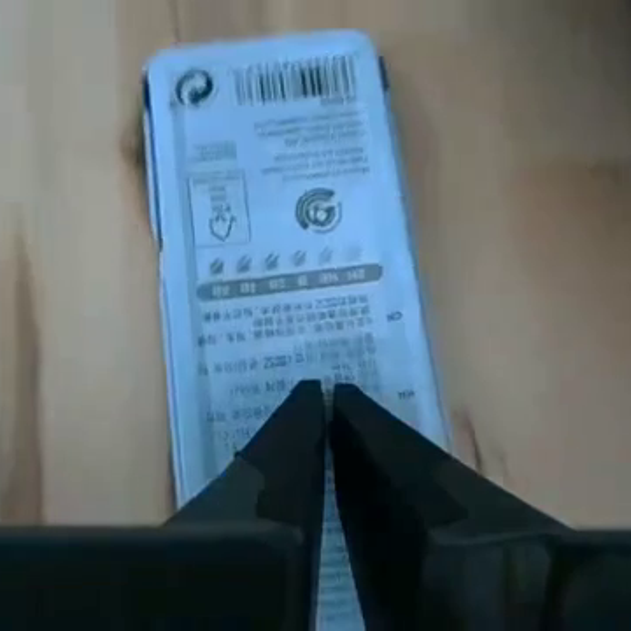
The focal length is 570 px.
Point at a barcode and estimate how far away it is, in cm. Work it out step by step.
Pixel: (297, 81)
Endpoints: (235, 84), (352, 77)
Size in the image = √((352 − 235)² + (84 − 77)²) = 117 px
Actual size ≈ 2.4 cm
Depth = focal length × actual size ÷ size in the image = 570 × 2.4 ÷ 117 = 11.7 cm
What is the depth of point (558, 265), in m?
0.125
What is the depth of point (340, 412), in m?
0.091
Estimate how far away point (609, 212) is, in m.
0.127
